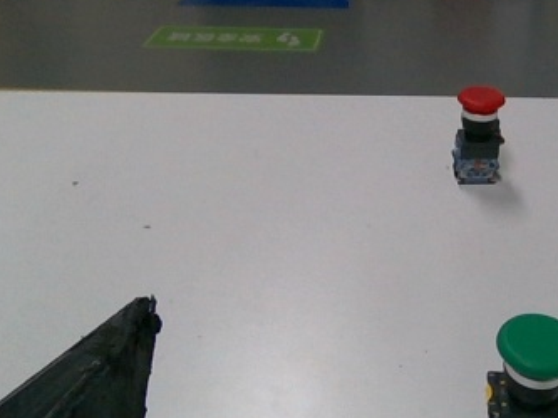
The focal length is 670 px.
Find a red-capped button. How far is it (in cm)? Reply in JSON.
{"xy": [480, 99], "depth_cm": 52.6}
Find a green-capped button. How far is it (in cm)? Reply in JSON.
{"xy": [540, 346], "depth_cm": 29.3}
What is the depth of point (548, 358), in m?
0.288
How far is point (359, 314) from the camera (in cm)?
42.4
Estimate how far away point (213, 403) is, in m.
0.363
